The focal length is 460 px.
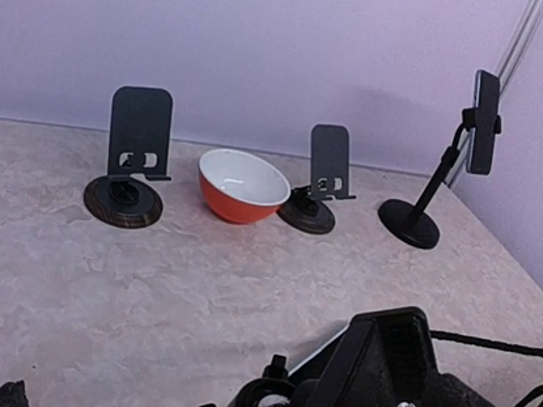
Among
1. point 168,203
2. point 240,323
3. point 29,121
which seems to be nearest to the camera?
point 240,323

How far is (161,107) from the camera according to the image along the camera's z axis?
471mm

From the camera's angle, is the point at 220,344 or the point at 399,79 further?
the point at 399,79

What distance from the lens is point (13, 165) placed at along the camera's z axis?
490 mm

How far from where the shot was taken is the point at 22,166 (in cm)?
49.4

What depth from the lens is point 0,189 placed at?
0.448m

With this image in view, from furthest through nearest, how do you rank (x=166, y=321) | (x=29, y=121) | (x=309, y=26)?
1. (x=309, y=26)
2. (x=29, y=121)
3. (x=166, y=321)

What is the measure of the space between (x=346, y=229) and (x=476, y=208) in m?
0.484

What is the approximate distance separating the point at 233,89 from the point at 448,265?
43.5 cm

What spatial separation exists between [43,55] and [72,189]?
8.23 inches

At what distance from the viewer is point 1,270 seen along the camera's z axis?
36.7cm

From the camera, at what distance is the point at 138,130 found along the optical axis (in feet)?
1.524

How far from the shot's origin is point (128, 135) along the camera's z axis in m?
0.461

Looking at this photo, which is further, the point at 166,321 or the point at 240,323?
the point at 240,323

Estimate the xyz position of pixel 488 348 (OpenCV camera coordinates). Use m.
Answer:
(0.290, 0.192, 0.549)

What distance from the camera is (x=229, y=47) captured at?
2.152 feet

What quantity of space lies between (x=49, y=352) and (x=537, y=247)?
88.3cm

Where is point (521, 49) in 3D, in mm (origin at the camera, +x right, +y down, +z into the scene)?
(551, -324, 868)

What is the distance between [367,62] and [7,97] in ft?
1.909

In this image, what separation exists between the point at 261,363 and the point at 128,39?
455mm

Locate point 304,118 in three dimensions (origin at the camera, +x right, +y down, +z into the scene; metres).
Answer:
(0.057, -0.145, 0.784)

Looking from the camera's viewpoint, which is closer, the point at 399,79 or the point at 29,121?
the point at 29,121

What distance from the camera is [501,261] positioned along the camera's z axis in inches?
30.78
